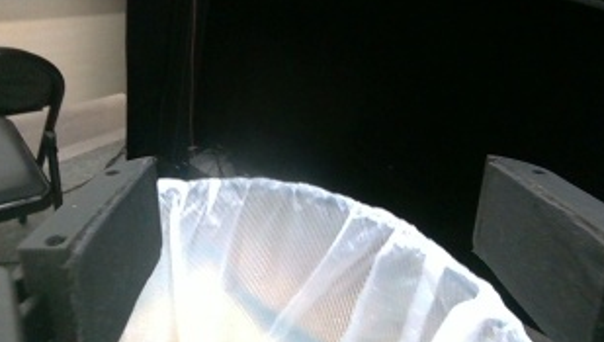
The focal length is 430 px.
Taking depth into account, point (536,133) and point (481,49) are 143 millimetres apart.
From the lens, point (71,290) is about 63 millimetres away.
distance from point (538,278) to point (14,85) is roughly 907 millimetres
